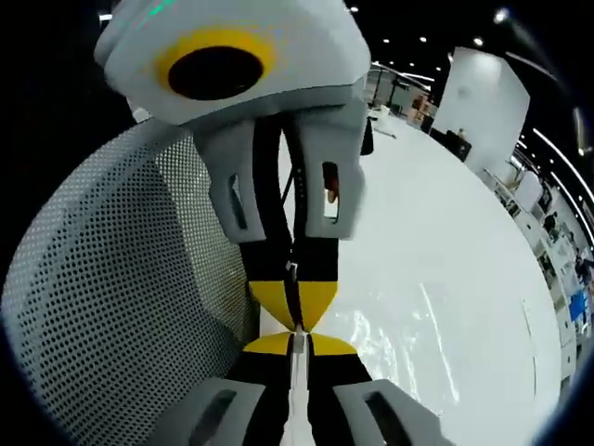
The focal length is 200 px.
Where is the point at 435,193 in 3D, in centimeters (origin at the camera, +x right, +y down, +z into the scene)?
(35.5, -11.3, 40.5)

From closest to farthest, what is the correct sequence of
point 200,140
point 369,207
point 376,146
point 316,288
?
point 200,140 → point 316,288 → point 369,207 → point 376,146

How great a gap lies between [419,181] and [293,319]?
0.488 metres

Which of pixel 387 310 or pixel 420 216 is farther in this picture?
pixel 420 216

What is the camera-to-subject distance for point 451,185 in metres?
0.494

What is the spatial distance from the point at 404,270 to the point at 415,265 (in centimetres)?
2.6

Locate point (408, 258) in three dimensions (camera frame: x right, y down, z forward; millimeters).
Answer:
(154, 29, 240)

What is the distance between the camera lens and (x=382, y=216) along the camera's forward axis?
0.953 feet

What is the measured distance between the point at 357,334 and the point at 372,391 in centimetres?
12.9

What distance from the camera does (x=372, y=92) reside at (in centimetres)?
415.9

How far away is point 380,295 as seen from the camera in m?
0.196

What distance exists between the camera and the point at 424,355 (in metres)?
0.151

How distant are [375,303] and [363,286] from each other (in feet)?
0.077

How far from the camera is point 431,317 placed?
18.3cm

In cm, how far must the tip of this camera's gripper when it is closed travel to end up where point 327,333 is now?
5.0

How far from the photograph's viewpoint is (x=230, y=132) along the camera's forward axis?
2.74 inches

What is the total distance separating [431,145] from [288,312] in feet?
4.174

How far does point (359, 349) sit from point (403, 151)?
26.48 inches

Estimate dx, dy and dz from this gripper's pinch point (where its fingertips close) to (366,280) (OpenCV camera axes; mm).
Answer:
(65, -8, 80)

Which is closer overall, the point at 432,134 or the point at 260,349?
the point at 260,349

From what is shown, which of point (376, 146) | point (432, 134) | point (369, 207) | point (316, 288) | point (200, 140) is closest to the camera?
point (200, 140)

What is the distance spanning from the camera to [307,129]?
0.067m

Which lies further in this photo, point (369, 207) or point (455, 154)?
point (455, 154)

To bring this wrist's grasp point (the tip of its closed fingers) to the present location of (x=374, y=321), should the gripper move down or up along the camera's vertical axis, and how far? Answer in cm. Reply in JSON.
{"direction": "down", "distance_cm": 2.9}

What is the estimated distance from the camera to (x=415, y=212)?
322mm

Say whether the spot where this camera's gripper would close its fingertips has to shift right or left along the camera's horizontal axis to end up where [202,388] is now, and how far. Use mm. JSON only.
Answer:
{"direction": "left", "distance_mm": 42}

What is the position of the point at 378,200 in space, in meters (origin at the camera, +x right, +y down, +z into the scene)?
(0.141, -0.066, 0.321)
